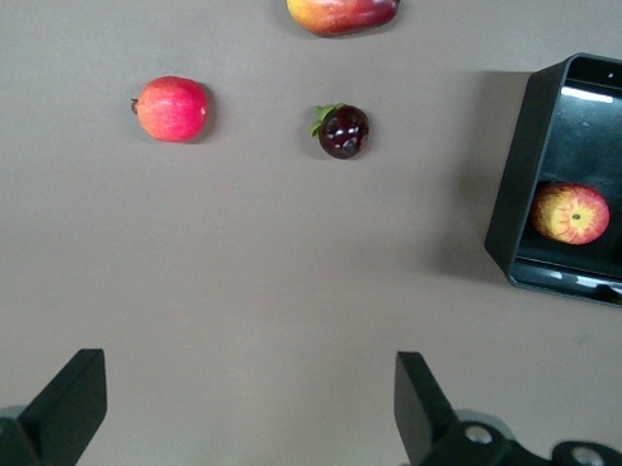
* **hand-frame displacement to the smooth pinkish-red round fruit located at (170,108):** Left 113 mm / up 120 mm / forward 394 mm
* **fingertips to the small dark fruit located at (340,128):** 413 mm
